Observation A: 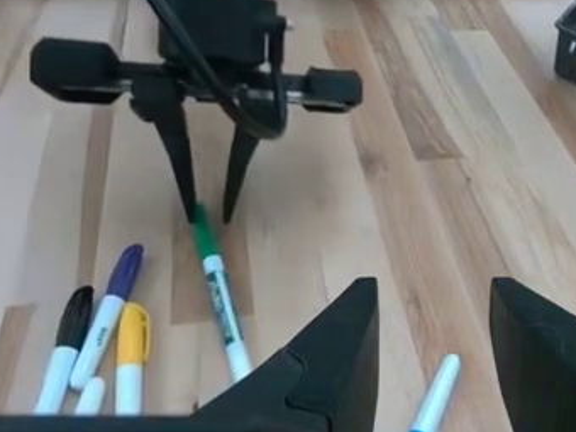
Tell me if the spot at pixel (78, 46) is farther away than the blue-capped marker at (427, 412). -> yes
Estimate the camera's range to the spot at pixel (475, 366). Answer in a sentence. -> The camera sees the spot at pixel (475, 366) at a depth of 30.1 cm.
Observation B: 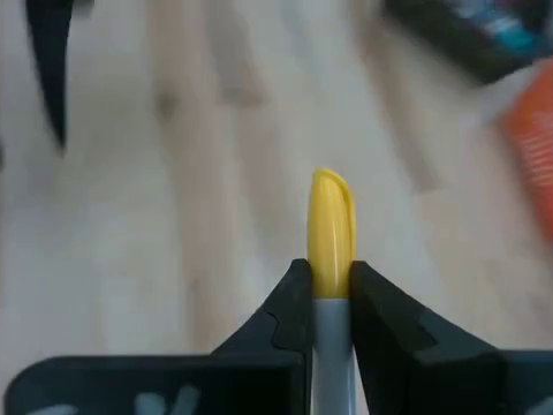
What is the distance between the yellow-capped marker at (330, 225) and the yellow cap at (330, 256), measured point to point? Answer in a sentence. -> The direct distance between the yellow-capped marker at (330, 225) and the yellow cap at (330, 256) works out to 0.9 cm.
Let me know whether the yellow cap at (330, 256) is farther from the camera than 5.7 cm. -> yes
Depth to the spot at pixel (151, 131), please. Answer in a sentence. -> Relative to the camera, the spot at pixel (151, 131) sits at a depth of 24.0 cm.
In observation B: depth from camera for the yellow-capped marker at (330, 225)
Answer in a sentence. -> The camera depth at the yellow-capped marker at (330, 225) is 10.1 cm.
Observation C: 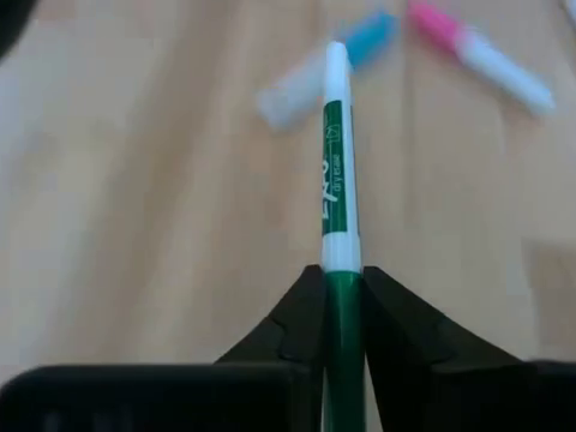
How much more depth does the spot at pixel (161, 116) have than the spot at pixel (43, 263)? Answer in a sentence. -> Subtracting the depth of the spot at pixel (43, 263) from that of the spot at pixel (161, 116) gives 3.1 cm.
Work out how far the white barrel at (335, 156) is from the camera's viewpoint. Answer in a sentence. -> The camera is separated from the white barrel at (335, 156) by 11.5 cm.
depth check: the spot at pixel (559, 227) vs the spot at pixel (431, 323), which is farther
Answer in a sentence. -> Between the spot at pixel (559, 227) and the spot at pixel (431, 323), the greater distance from the camera belongs to the spot at pixel (559, 227).
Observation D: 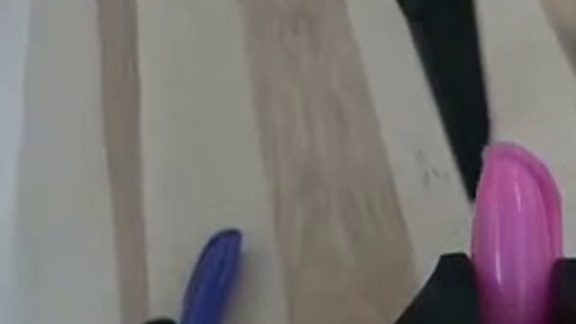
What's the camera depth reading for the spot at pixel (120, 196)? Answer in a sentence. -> The distance from the camera to the spot at pixel (120, 196) comes out to 27.8 cm.
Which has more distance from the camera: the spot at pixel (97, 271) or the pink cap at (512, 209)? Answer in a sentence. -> Depth comparison of the pink cap at (512, 209) and the spot at pixel (97, 271): the farther is the spot at pixel (97, 271).
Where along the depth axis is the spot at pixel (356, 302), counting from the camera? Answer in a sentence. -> The distance from the camera to the spot at pixel (356, 302) comes out to 24.5 cm.
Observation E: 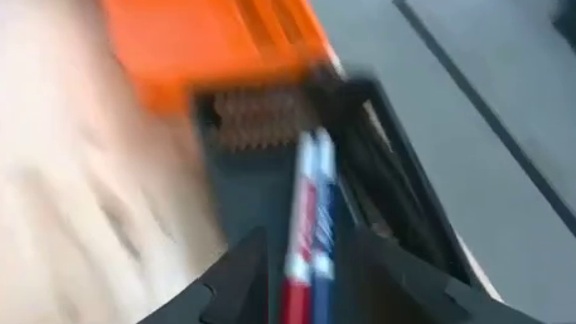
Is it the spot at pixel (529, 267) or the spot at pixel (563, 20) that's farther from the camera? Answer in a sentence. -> Between the spot at pixel (529, 267) and the spot at pixel (563, 20), the more distant from the lens is the spot at pixel (563, 20).
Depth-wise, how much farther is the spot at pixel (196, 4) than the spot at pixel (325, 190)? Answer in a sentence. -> From the viewpoint, the spot at pixel (196, 4) is farther than the spot at pixel (325, 190) by approximately 3.7 cm.
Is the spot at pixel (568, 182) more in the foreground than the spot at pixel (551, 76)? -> yes
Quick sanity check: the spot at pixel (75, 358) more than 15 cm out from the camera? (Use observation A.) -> yes
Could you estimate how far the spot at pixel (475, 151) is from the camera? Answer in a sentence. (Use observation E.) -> The spot at pixel (475, 151) lies at roughly 159.7 cm from the camera.
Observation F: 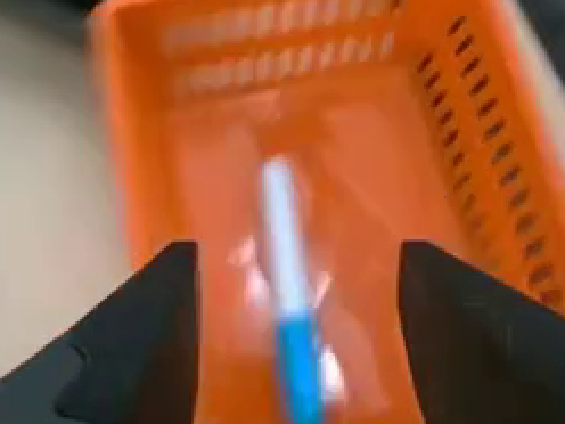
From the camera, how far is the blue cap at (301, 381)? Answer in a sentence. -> The blue cap at (301, 381) sits 22.2 cm from the camera.
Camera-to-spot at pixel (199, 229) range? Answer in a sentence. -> Seen from the camera, the spot at pixel (199, 229) lies at a depth of 24.0 cm.
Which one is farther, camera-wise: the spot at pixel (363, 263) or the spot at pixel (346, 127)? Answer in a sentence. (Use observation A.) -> Between the spot at pixel (346, 127) and the spot at pixel (363, 263), the one that lies farther from the camera is the spot at pixel (346, 127).
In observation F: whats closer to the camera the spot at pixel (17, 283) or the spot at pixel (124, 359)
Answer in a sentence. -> The nearer to the camera, of the spot at pixel (17, 283) and the spot at pixel (124, 359), is the spot at pixel (124, 359).
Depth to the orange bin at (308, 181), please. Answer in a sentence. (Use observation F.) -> The camera sees the orange bin at (308, 181) at a depth of 24.6 cm.
